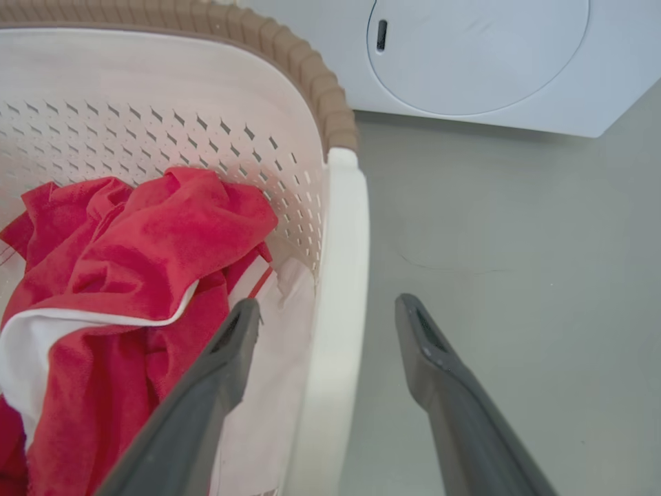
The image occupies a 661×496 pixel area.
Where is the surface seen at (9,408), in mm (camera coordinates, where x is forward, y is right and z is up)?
(140, -142, -72)

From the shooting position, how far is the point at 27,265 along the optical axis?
0.656ft

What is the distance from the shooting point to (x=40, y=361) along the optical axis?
0.134 metres

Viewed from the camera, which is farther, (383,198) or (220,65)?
(383,198)

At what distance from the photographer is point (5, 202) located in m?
0.195

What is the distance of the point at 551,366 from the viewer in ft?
0.637

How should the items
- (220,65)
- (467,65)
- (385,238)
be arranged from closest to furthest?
(220,65)
(467,65)
(385,238)

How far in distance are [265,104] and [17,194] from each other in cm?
18.4

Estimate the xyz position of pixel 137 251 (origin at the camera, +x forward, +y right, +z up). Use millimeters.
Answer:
(144, -84, -2)

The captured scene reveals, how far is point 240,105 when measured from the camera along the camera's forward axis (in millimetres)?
125

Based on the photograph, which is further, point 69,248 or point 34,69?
point 69,248

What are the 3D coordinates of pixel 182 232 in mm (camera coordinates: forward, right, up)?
(148, -66, 7)

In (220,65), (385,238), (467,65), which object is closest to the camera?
(220,65)

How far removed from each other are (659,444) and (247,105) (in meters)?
0.268

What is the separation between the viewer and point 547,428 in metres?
0.186

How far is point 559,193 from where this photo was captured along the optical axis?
0.725 ft

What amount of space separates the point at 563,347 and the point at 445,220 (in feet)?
0.328

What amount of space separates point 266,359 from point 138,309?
0.067 m

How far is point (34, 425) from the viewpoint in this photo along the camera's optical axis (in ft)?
0.436

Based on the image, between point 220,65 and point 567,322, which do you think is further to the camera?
point 567,322

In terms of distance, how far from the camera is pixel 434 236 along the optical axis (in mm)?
221

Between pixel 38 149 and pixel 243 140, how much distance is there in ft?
0.389

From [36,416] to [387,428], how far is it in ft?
0.557
